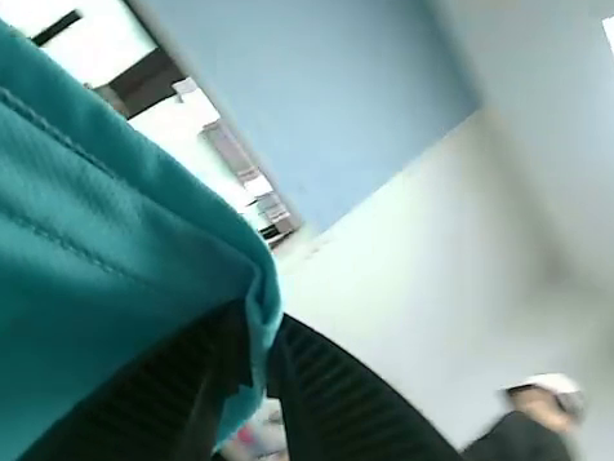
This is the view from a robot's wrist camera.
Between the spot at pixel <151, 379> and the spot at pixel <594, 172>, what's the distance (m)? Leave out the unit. 3.03
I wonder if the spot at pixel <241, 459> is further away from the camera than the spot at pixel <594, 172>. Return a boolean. false
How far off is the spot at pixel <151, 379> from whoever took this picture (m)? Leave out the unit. 0.10
